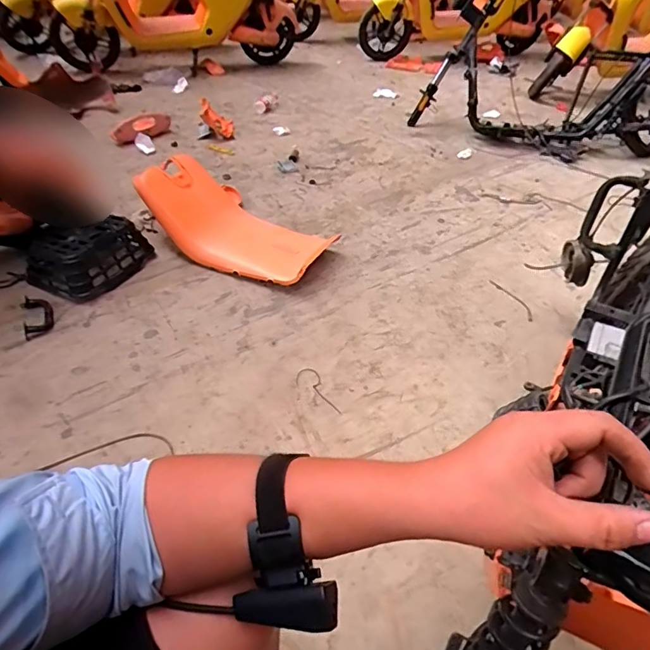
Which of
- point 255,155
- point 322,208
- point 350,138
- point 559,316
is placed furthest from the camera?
point 350,138

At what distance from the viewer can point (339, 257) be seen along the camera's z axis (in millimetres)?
1584

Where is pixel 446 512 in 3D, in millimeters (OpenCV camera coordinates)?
(74, 114, 285)

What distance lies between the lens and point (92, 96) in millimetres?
2025

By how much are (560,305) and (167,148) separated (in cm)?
164.5

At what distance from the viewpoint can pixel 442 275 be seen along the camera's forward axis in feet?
5.120

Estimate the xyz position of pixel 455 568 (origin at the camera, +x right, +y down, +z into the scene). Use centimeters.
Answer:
(24.0, 44.9, 86.4)

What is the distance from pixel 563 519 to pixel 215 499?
22.2cm

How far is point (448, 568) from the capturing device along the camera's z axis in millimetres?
865

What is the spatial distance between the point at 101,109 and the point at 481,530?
2343mm

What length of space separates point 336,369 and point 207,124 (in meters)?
1.411

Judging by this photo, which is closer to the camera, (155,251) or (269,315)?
(269,315)

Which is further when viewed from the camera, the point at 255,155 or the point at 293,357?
the point at 255,155

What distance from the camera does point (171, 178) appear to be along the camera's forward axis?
1.475 meters

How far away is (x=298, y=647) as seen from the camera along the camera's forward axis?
2.471 ft

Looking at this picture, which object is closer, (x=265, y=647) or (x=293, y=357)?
(x=265, y=647)

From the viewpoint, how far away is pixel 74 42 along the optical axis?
73.72 inches

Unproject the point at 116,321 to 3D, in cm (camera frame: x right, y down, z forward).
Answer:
(-57.5, -1.0, 129.2)

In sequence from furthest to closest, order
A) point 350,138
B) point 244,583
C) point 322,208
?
point 350,138 → point 322,208 → point 244,583

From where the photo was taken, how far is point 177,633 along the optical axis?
0.342m

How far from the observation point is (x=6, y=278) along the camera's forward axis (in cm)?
136.1

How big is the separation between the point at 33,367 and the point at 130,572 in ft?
3.431

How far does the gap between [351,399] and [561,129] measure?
204.3 cm
